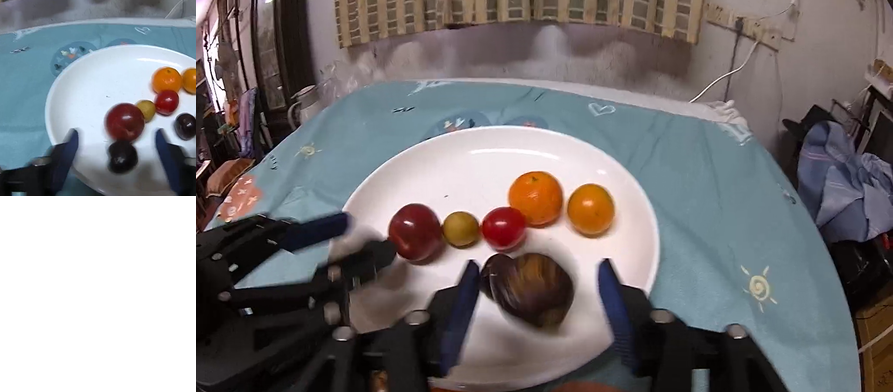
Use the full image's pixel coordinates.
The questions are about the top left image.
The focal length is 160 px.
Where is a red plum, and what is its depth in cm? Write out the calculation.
Location: (124, 122)
Opposite edges: (104, 121), (144, 122)
Size in the image = √((144 − 104)² + (122 − 121)²) = 40 px
Actual size ≈ 4.0 cm
Depth = focal length × actual size / size in the image = 160 × 4.0 / 40 = 16.0 cm
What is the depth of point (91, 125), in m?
0.185
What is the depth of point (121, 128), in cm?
14.8
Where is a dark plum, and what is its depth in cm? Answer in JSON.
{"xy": [122, 156], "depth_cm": 13.0}
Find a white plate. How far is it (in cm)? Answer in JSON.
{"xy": [54, 91], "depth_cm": 18.7}
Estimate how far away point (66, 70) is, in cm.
21.7
